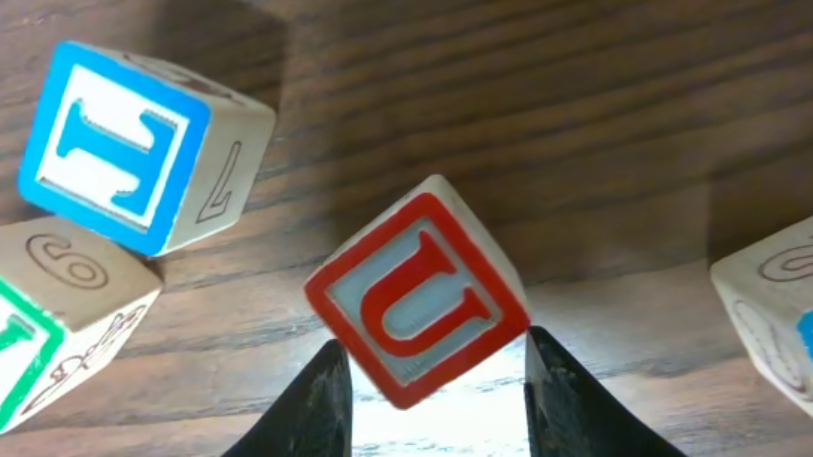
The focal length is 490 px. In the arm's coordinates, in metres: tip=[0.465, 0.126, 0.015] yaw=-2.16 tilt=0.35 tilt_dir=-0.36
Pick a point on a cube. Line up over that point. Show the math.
Cube: pixel (416, 291)
Where the gripper would land: (422, 377)
Error right in the image ≈ 0.001 m
Error up in the image ≈ 0.021 m
Image right, in the arm's axes = (cos(yaw), sin(yaw)) = (cos(-2.16), sin(-2.16)) = (-0.556, -0.831)
Image up, in the arm's axes = (-sin(yaw), cos(yaw)) = (0.831, -0.556)
Move = error right × image right + error up × image up = 0.001 × (-0.556, -0.831) + 0.021 × (0.831, -0.556) = (0.017, -0.013) m
Goal = tip + move = (0.465, 0.126) + (0.017, -0.013) = (0.482, 0.113) m
Distance to move = √(0.017² + (-0.013)²) = 0.021 m
Lined up before the move (within 0.02 m)? 0.021 ≥ 0.02, so no
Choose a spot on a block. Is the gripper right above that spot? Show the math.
Block: pixel (148, 142)
Where the gripper would land: (422, 377)
Error right in the image ≈ -0.046 m
Error up in the image ≈ 0.046 m
Image right, in the arm's axes = (cos(yaw), sin(yaw)) = (cos(-2.16), sin(-2.16)) = (-0.556, -0.831)
Image up, in the arm's axes = (-sin(yaw), cos(yaw)) = (0.831, -0.556)
Move = error right × image right + error up × image up = -0.046 × (-0.556, -0.831) + 0.046 × (0.831, -0.556) = (0.064, 0.013) m
Goal = tip + move = (0.465, 0.126) + (0.064, 0.013) = (0.529, 0.139) m
Distance to move = √(0.064² + 0.013²) = 0.065 m
Lined up (within 0.02 m)? 0.065 ≥ 0.02, so no
